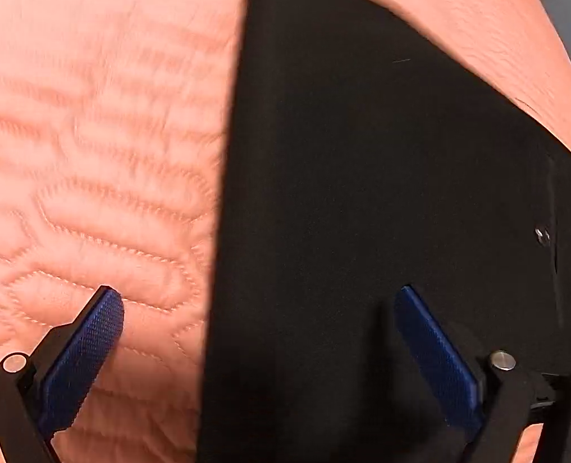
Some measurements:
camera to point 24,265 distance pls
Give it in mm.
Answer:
Roughly 118 millimeters.
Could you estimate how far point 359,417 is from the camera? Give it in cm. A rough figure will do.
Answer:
Roughly 15 centimeters.
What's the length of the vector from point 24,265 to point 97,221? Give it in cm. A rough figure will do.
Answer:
Roughly 4 centimeters.
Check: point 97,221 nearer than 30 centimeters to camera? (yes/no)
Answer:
Yes.
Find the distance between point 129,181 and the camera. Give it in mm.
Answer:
Roughly 144 millimeters.
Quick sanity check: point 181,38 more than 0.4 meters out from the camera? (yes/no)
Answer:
No.
